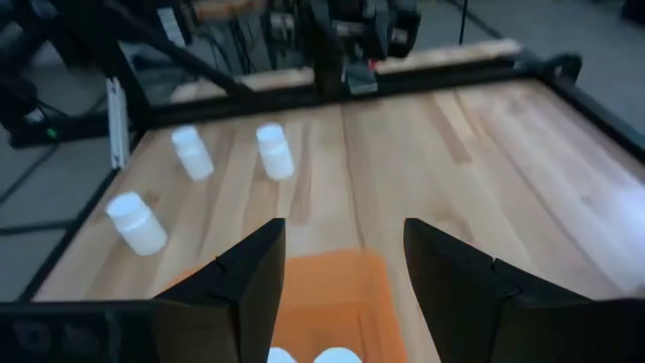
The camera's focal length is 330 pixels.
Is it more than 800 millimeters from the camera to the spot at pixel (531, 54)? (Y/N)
N
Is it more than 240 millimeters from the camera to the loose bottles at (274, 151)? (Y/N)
Y
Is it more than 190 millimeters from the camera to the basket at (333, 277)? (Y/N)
Y
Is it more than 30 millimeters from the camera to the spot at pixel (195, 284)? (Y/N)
Y
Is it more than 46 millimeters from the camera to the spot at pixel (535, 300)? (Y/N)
Y
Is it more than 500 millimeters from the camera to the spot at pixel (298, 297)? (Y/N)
N
